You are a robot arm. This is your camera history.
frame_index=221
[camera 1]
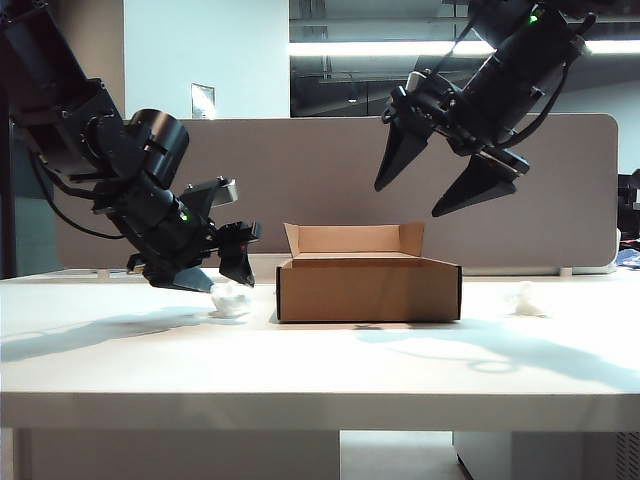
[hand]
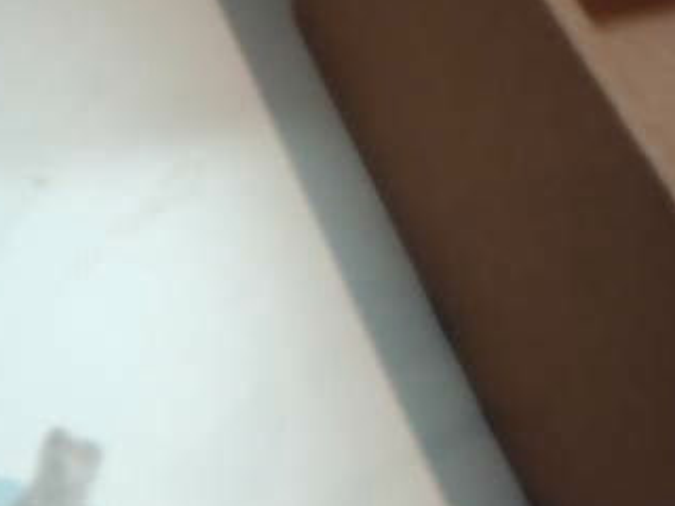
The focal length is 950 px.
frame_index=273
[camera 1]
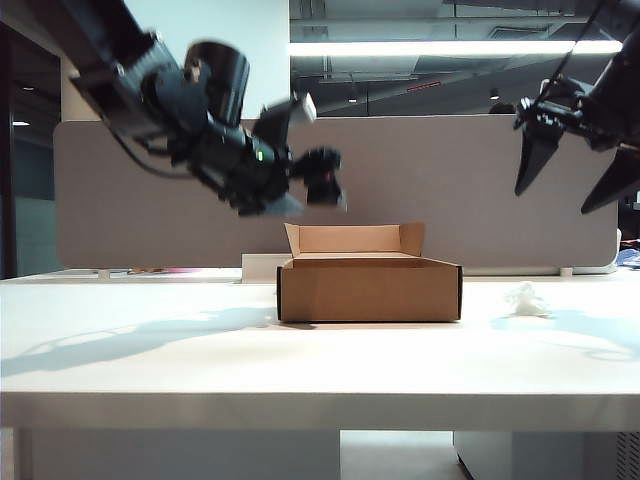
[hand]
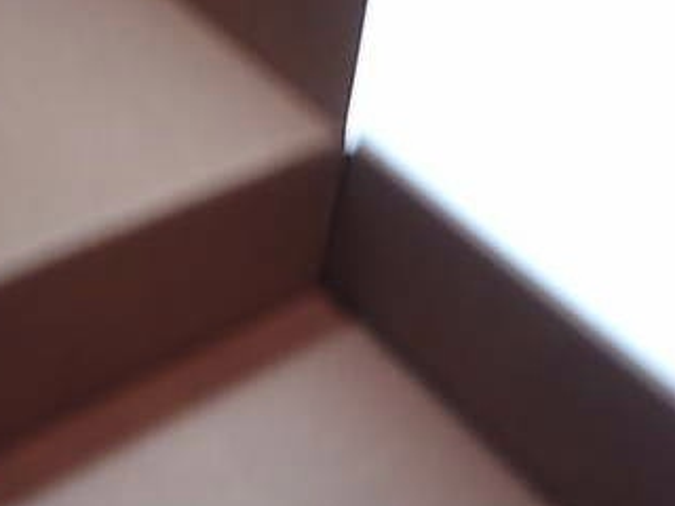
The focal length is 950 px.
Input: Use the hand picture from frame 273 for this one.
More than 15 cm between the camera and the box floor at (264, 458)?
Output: yes
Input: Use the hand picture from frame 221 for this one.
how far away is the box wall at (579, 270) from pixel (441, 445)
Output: Approximately 4.2 cm.
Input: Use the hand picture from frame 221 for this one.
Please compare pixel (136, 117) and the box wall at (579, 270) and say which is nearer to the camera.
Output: The nearer one is the box wall at (579, 270).
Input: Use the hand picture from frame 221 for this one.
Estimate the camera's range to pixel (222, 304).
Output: 15.5 cm.
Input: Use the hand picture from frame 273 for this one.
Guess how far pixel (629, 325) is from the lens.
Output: Its depth is about 33.5 cm.
